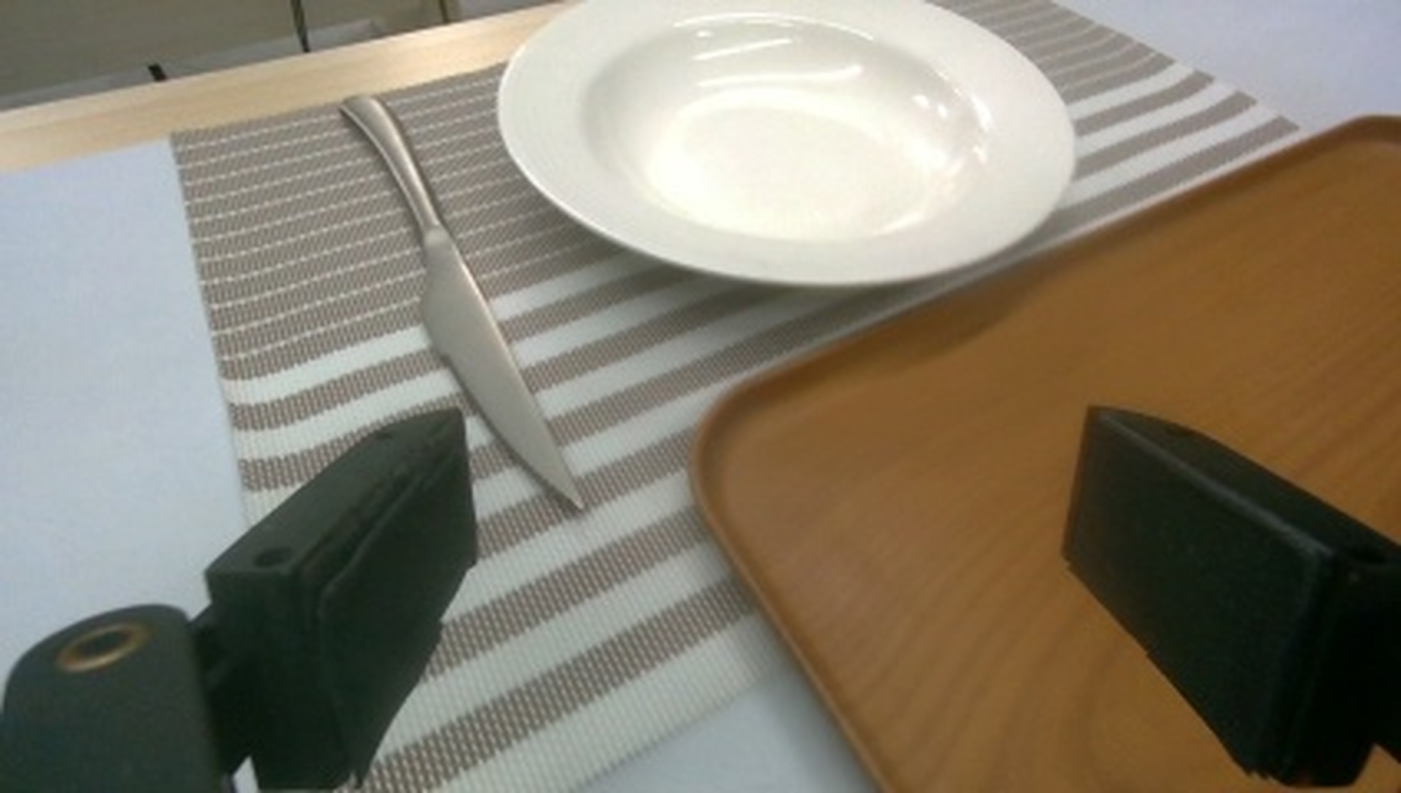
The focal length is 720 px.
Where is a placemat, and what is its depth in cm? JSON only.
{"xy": [606, 632], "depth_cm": 17.5}
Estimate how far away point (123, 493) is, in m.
0.193
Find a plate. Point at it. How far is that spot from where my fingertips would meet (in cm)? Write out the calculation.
Where the fingertips would meet: at (762, 444), depth ≈ 11.4 cm
Plate: at (794, 140), depth ≈ 29.7 cm
Forward = object depth − fingertip depth = 29.7 − 11.4 = 18.3 cm
Right of the fingertips ≈ 2.9 cm
Down from the fingertips ≈ -11.4 cm
Straight-line distance = √(forward² + right² + down²) = √(18.3² + 2.9² + (-11.4)²) = 21.8 cm
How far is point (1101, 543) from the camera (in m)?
0.088
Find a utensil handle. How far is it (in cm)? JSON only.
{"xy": [361, 107], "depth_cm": 29.9}
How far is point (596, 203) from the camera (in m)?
0.227
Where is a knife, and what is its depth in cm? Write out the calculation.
Location: (470, 341)
Edge pixels: (425, 323), (481, 295)
Apparent span = √((481 − 425)² + (323 − 295)²) = 63 px
Actual span ≈ 2.0 cm
Distance from the camera = focal length × actual span / apparent span = 720 × 2.0 / 63 = 22.9 cm
